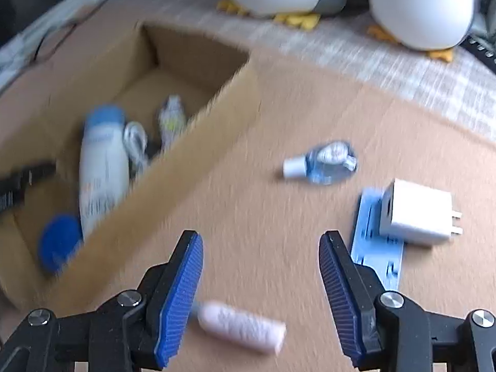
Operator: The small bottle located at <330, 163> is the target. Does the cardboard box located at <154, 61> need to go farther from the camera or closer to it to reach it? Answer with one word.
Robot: closer
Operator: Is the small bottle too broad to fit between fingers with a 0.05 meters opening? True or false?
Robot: false
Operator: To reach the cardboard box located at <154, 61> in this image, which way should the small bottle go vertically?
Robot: up
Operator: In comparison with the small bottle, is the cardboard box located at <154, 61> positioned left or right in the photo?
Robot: left
